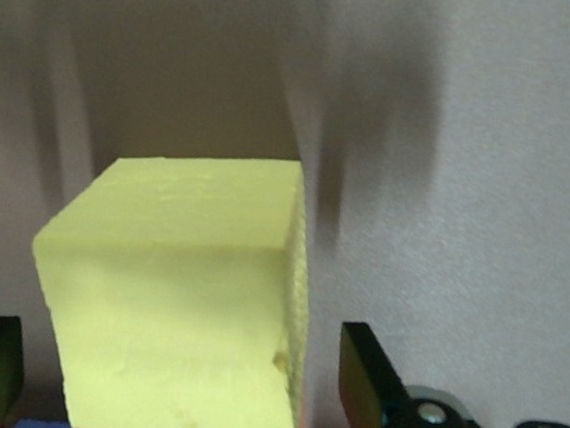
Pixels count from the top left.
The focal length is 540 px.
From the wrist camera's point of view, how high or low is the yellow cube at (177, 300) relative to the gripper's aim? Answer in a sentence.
In the eye-in-hand camera, the up/down gap between the gripper's aim and the yellow cube at (177, 300) is 1.2 inches up.
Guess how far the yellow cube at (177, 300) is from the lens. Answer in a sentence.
The camera is separated from the yellow cube at (177, 300) by 4.9 inches.
